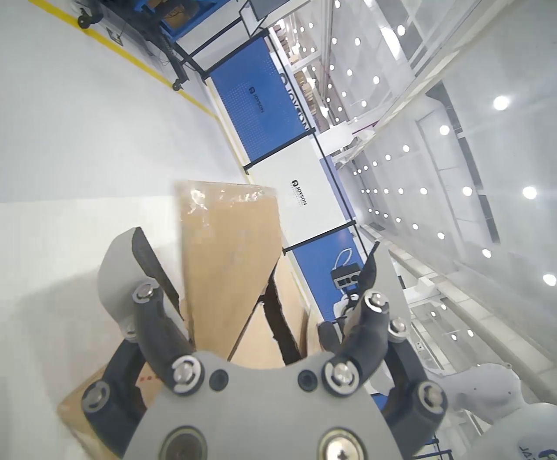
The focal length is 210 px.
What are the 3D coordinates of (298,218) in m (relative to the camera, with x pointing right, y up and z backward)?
(0.484, 0.238, -3.162)

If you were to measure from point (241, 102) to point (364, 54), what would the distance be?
14.446 ft

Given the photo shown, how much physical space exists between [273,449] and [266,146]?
10.820 feet

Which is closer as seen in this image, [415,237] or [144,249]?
[144,249]

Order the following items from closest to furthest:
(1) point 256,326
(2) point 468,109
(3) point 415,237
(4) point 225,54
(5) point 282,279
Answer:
(1) point 256,326
(5) point 282,279
(4) point 225,54
(2) point 468,109
(3) point 415,237

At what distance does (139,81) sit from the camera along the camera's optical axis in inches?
62.03

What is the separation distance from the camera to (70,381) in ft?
0.573

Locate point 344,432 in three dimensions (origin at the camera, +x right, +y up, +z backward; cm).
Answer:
(1.9, -4.7, -4.6)

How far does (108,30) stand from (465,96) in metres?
5.598

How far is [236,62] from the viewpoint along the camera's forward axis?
2.889m

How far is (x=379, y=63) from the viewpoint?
15.177ft

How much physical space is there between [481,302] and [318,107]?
7007 mm

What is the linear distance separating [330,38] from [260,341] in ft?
26.500

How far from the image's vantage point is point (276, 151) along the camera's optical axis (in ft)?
9.945

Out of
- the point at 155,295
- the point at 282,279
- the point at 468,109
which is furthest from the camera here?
the point at 468,109

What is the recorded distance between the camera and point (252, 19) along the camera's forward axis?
2086 mm

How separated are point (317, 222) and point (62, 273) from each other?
10.052ft

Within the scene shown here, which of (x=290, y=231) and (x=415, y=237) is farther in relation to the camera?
(x=415, y=237)

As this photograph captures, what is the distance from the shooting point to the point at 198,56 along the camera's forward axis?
8.589 feet

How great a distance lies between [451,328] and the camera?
16.154ft

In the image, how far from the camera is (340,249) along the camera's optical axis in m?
3.082

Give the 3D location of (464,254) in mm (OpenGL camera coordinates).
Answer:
(5053, -530, -5047)

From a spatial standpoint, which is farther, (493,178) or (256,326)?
(493,178)
